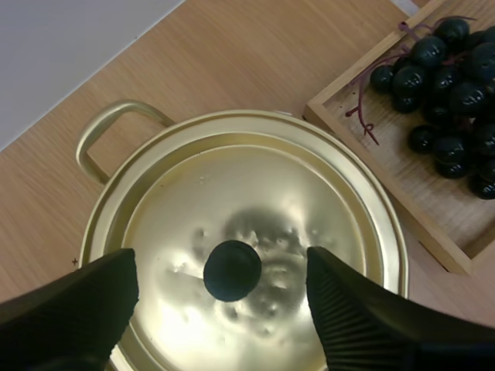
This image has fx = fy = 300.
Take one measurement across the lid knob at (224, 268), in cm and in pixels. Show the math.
Physical size ≈ 2.6 cm
Opposite edges: (207, 260), (256, 283)
Size in pixels = √((256 - 207)² + (283 - 260)²) = 54 px
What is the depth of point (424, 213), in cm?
20.3
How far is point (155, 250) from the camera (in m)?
0.165
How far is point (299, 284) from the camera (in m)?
0.153
